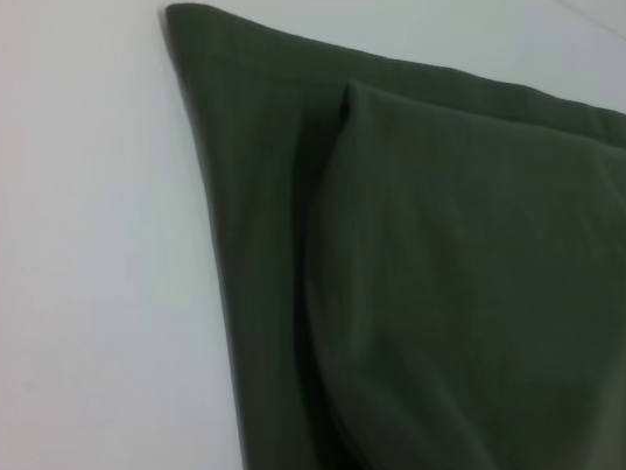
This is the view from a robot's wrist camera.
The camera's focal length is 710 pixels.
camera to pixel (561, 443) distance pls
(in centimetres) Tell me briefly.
Its depth is about 26.2 cm.

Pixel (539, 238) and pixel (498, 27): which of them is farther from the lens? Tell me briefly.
It would be pixel (498, 27).

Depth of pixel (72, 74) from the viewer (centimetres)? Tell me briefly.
Close to 21.6 cm.

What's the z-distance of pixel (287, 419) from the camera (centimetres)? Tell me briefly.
Looks like 21.0 cm.

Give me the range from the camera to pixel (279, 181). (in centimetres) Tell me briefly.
I'd estimate 24.6 cm.

